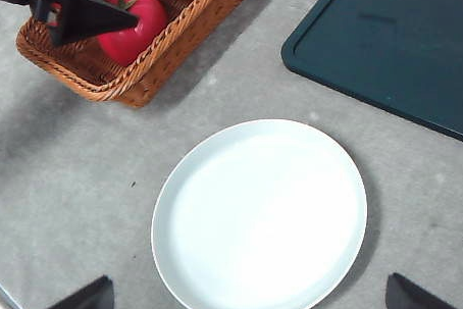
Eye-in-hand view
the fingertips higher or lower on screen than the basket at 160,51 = lower
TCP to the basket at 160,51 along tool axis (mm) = 357
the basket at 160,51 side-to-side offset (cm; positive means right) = -9
